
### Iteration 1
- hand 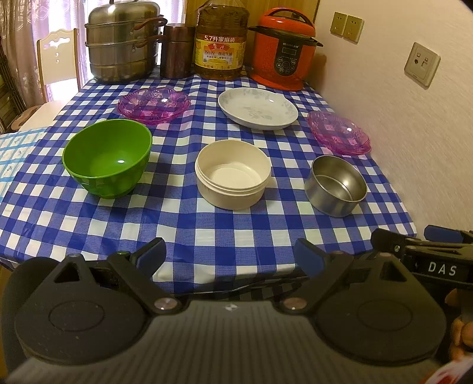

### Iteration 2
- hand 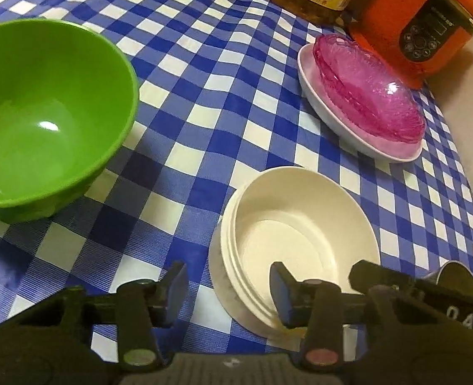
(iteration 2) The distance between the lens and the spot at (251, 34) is 0.399 metres.
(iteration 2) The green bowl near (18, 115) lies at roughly 0.186 metres from the camera.
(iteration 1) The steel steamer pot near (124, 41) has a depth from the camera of 0.515 metres.
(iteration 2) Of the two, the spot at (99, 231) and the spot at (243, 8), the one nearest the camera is the spot at (99, 231).
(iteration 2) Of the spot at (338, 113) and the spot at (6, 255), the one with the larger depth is the spot at (338, 113).
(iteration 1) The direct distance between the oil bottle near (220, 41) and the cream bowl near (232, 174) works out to 0.465 metres.
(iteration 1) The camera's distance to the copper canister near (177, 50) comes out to 0.622 metres.
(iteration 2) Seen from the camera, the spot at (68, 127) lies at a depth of 0.200 metres.
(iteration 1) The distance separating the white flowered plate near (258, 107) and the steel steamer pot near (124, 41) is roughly 0.473 metres.
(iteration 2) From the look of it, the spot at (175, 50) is 0.331 metres from the camera.
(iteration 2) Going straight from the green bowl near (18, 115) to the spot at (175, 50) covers 0.203 metres.
